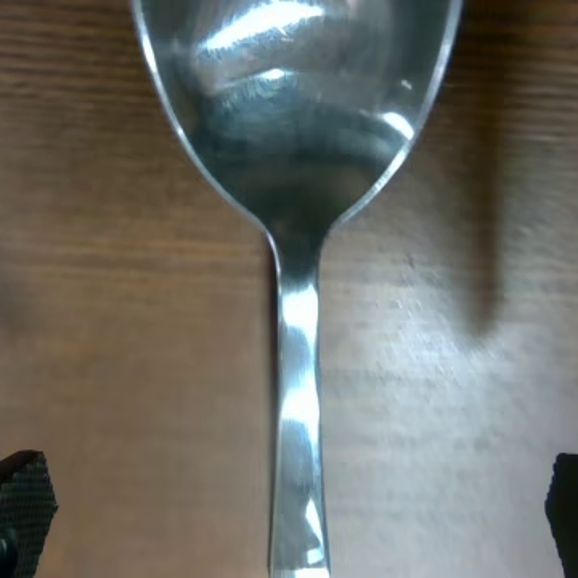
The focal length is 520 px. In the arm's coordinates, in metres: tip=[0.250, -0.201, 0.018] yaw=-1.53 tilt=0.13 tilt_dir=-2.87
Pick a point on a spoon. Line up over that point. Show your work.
Spoon: pixel (301, 81)
Spot straight below the gripper: (290, 386)
Gap right in the picture ≈ 0.002 m
Gap up in the picture ≈ 0.065 m
Picture right, in the arm's axes = (cos(yaw), sin(yaw)) = (cos(-1.53), sin(-1.53)) = (0.041, -0.999)
Picture up, in the arm's axes = (-sin(yaw), cos(yaw)) = (0.999, 0.041)
Move = gap right × picture right + gap up × picture up = 0.002 × (0.041, -0.999) + 0.065 × (0.999, 0.041) = (0.065, 0.001) m
Target = tip + move = (0.250, -0.201) + (0.065, 0.001) = (0.315, -0.200) m
Distance to move = √(0.065² + 0.001²) = 0.065 m
Lined up to begin with (within 0.02 m)? 0.065 ≥ 0.02, so no
